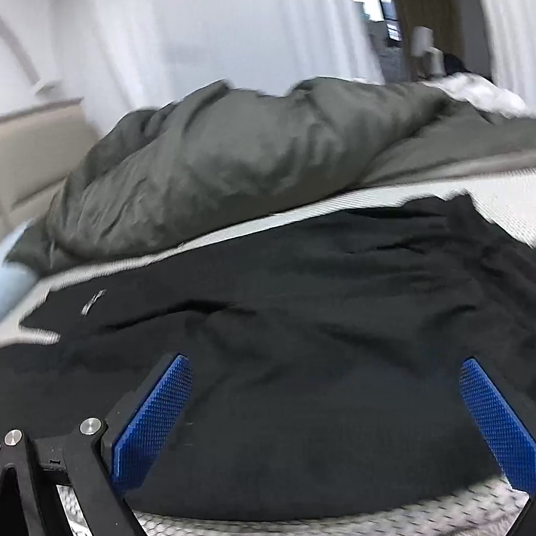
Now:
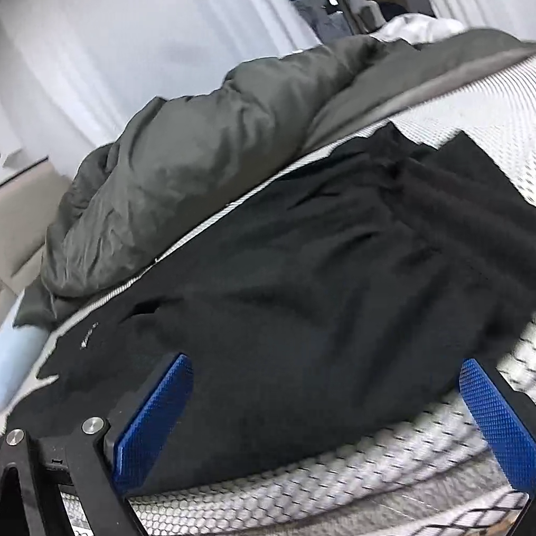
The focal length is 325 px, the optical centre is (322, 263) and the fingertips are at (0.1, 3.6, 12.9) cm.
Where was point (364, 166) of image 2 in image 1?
[454, 235]
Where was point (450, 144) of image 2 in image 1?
out of view
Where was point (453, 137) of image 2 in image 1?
out of view
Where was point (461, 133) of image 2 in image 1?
out of view
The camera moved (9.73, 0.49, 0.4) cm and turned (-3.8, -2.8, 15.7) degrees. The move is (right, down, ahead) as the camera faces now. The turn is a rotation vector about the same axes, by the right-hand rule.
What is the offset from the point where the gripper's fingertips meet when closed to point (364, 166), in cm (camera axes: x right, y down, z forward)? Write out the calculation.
Match in image 1: (454, 235)
Lens distortion: small
With the camera's turn undone = (454, 235) rotated by (3.8, 2.8, -15.7) degrees = (458, 174)
Parallax in x = 458 - 364 = 94 px
Pixels from centre = 458 - 322 = 136 px
Depth = (focal length · move right - pixels from centre · move ahead) / parallax = (325 · 9.73 - 136 · 0.4) / 94 = (3162.25 - 54.4) / 94 = 3107.85 / 94 = 33.1 cm
Right of the camera ≈ 4.4 cm
Down from the camera ≈ -10.3 cm
From the fingertips = (right, down, depth) - fingertips = (4.4, -10.3, 33.1) - (0.1, 3.6, 12.9) = (4.3, -13.9, 20.2) cm
Between the fingers? no
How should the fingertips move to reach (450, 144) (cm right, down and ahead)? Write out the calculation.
Match in image 1: out of view, so can't triangulate
Depth by eye ≈ 21.8 cm
Right of the camera ≈ 9.5 cm
Down from the camera ≈ -8.9 cm
From the fingertips = (right, down, depth) - fingertips = (9.5, -8.9, 21.8) - (0.1, 3.6, 12.9) = (9.4, -12.5, 8.9) cm
Between the fingers? no
